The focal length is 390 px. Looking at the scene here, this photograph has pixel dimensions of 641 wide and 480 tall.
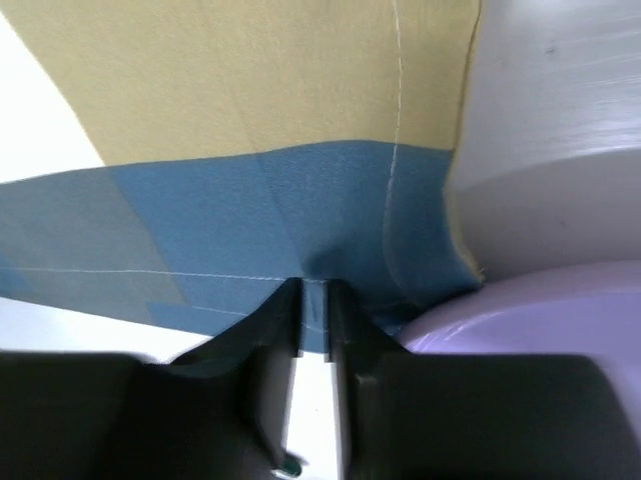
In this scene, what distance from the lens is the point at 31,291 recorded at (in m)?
0.26

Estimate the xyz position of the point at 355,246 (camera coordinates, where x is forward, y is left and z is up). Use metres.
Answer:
(0.133, -0.009, -0.003)

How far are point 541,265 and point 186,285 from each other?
6.05 inches

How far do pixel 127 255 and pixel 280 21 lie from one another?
14.4 centimetres

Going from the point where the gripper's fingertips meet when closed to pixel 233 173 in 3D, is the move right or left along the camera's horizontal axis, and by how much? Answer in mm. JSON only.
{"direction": "left", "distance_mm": 27}

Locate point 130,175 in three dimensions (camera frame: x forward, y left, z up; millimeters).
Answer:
(155, 79, 24)

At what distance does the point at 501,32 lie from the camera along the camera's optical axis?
85 millimetres

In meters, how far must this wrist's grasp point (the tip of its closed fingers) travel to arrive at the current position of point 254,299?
0.04

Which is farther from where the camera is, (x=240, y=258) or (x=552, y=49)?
(x=240, y=258)

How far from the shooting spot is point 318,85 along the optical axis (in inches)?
4.08

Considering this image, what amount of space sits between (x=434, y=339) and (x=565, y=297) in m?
0.04

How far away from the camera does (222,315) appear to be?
0.20 m

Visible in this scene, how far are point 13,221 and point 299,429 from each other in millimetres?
209

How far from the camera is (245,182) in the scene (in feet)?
0.44

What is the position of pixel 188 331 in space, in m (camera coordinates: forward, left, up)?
(0.221, 0.080, -0.053)

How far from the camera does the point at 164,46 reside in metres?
0.11

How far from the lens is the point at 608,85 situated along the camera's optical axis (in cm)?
8.5

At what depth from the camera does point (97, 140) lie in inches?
5.84

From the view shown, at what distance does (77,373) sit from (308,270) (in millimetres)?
120

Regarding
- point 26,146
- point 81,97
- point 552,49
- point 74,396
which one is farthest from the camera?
point 26,146

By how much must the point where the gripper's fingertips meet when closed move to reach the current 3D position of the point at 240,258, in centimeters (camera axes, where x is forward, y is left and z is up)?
(1.5, 3.1, 1.0)

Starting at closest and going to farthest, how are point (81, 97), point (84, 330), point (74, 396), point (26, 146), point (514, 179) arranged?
point (74, 396) → point (514, 179) → point (81, 97) → point (26, 146) → point (84, 330)

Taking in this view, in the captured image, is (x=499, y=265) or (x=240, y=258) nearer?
(x=499, y=265)

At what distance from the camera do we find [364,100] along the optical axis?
102 mm

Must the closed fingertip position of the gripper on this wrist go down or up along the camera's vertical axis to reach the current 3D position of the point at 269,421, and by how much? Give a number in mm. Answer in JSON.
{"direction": "down", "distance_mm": 19}

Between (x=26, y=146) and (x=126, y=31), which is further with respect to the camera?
(x=26, y=146)

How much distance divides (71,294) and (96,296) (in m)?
0.02
